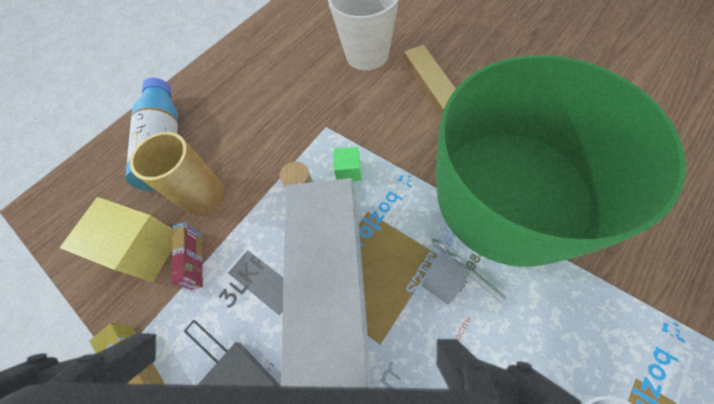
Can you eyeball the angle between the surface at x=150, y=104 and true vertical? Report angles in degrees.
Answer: approximately 70 degrees
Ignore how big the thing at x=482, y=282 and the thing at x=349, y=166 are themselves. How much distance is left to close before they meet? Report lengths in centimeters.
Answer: approximately 9.4 centimeters
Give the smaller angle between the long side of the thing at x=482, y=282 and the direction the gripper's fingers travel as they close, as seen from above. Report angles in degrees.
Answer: approximately 45 degrees
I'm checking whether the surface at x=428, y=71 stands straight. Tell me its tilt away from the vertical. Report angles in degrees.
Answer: approximately 90 degrees
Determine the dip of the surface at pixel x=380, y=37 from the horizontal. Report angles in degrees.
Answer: approximately 81 degrees
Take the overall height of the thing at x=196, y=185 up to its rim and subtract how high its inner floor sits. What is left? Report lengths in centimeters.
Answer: approximately 7.2 centimeters
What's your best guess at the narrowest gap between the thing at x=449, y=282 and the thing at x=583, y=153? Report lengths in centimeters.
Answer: approximately 2.3 centimeters
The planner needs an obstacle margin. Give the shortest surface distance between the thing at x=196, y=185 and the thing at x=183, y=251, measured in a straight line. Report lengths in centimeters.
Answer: approximately 2.2 centimeters
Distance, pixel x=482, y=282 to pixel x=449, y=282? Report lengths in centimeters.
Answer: approximately 3.8 centimeters
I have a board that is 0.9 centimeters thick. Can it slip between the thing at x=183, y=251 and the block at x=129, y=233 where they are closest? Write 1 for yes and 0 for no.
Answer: 1
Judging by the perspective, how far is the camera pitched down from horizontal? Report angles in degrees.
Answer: approximately 64 degrees
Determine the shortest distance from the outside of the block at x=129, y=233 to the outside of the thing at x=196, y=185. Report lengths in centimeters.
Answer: approximately 2.2 centimeters
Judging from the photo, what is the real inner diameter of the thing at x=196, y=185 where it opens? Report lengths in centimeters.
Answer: approximately 4.4 centimeters
